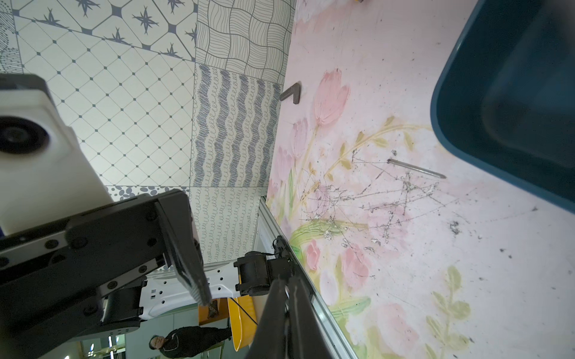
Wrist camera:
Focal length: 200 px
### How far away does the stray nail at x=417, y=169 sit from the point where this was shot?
0.257 metres.

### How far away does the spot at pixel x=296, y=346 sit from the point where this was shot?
0.061 metres.

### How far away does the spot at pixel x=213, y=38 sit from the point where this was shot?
0.554 metres.

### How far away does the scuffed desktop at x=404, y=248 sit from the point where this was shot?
0.271 metres.

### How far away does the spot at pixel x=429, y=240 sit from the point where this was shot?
0.245 metres.

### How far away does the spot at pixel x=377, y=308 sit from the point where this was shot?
0.308 metres.

